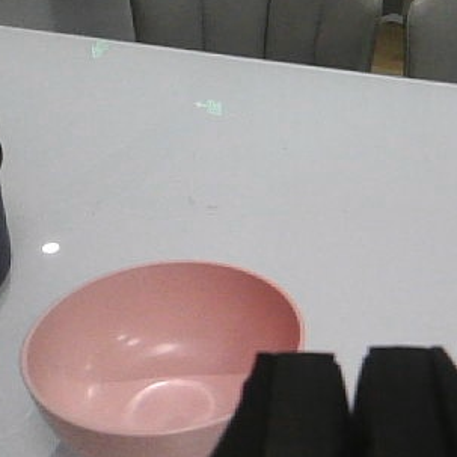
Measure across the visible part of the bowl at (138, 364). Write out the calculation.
Real span: about 13.0 cm
Edge pixels: (74, 448), (225, 266)
Span in the image = sqrt((225 - 74)^2 + (448 - 266)^2) = 236 px
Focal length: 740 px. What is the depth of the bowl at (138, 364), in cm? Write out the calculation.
Distance = focal length * real span / span in the image = 740 * 13.0 / 236 = 40.8 cm
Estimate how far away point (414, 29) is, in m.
1.240
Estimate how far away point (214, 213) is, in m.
0.601
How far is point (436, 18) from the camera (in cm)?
123.6
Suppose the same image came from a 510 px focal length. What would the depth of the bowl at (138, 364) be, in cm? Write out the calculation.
Distance = focal length * real span / span in the image = 510 * 13.0 / 236 = 28.1 cm
